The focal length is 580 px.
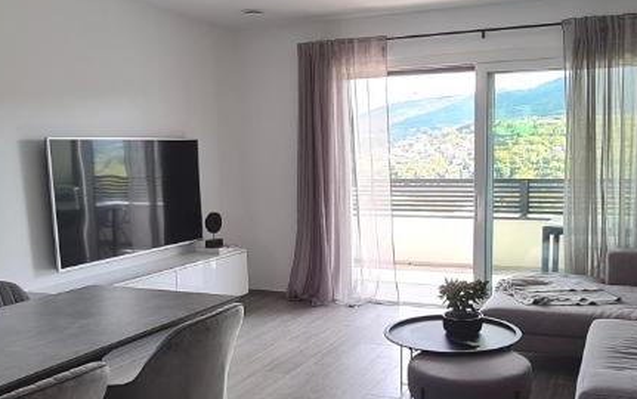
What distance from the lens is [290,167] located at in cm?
595

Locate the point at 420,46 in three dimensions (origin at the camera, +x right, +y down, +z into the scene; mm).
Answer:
(960, -1340, 5218)

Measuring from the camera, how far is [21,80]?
4218 mm

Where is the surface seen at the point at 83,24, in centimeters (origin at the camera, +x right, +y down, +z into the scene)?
(-163, -124, 467)

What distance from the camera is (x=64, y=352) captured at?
218cm

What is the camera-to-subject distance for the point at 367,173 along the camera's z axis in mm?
5440

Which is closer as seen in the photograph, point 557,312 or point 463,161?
point 557,312

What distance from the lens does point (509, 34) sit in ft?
15.7

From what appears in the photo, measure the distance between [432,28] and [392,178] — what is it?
1370 mm

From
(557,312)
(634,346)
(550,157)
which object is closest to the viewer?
(634,346)

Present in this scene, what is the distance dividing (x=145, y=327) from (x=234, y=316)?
397 millimetres

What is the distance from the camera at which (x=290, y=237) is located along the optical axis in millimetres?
6017

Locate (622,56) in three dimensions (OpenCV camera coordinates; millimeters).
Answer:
(2353, -1084, 4237)

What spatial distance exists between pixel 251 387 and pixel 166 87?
2887 millimetres

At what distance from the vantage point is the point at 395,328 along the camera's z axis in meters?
3.11

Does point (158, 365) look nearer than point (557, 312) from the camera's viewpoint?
Yes

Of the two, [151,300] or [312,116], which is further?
[312,116]

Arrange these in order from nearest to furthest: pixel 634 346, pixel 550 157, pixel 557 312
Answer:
pixel 634 346, pixel 557 312, pixel 550 157

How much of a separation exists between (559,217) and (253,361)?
2797 millimetres

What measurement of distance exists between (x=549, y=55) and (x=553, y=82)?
22 centimetres

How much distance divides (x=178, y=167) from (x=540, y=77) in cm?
320

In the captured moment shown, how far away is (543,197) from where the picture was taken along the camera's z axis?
4852 mm

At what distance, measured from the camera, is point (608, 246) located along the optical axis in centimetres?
431
